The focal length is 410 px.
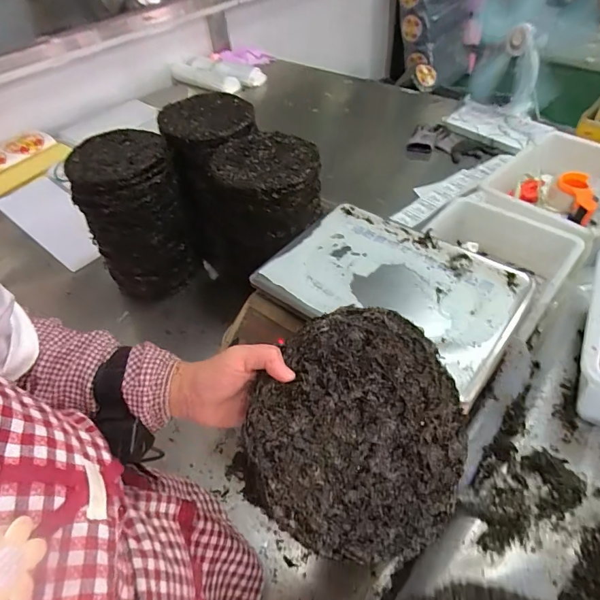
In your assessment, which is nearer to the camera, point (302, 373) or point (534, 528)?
point (302, 373)

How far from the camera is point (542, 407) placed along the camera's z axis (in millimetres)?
559

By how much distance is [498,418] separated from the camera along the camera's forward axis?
0.556 metres

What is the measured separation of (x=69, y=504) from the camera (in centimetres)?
24.3

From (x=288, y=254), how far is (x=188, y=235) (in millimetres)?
476

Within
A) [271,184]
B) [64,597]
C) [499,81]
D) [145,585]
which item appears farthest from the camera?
[499,81]

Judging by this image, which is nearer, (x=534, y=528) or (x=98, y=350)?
(x=98, y=350)

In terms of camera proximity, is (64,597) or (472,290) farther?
(472,290)

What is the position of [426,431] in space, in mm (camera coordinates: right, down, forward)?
(114, 119, 372)

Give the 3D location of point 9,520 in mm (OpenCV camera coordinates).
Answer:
(-147, 111, 207)

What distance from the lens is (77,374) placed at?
0.381m

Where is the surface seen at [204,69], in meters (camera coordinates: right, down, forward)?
(-0.423, -1.020, 1.815)

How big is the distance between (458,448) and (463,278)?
262 mm

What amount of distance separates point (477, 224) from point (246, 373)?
0.857m

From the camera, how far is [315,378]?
0.374 metres

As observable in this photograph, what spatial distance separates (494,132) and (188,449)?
1.347 meters

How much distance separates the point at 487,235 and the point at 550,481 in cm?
68.1

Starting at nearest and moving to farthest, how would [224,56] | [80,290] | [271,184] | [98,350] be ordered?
[98,350] < [271,184] < [80,290] < [224,56]

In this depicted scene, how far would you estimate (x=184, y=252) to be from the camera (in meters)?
0.934

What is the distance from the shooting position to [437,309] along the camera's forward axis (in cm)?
52.3

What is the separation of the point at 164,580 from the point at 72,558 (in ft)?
0.476

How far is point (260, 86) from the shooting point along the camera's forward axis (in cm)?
170.8

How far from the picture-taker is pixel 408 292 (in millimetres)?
541
